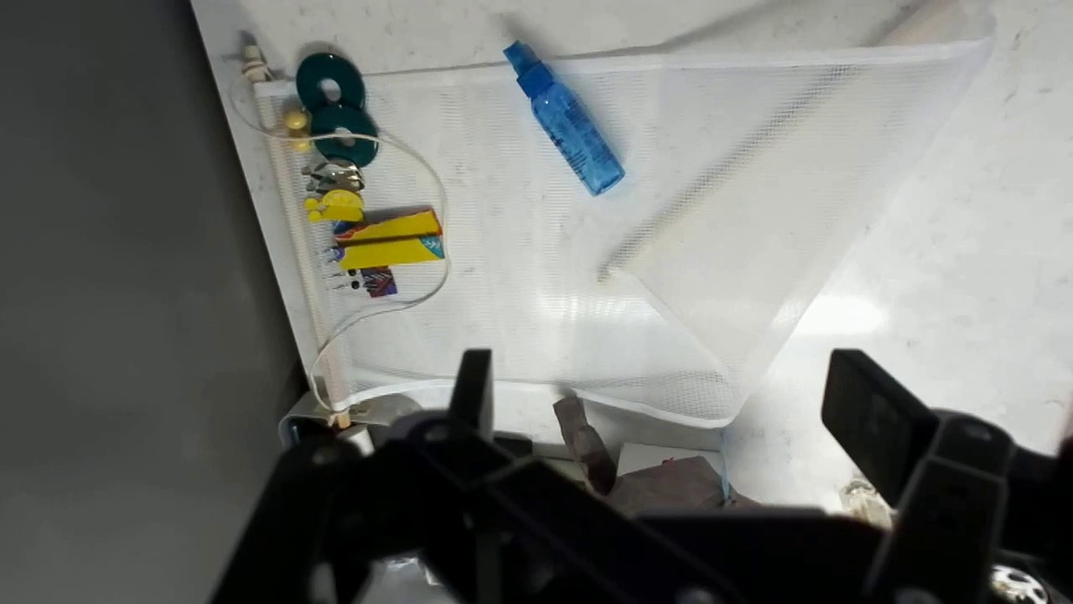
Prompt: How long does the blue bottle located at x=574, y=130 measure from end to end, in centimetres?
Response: 12.5 cm

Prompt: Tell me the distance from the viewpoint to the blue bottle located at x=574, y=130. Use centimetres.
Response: 44.9 cm

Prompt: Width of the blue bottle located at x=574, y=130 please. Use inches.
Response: 1.4 in

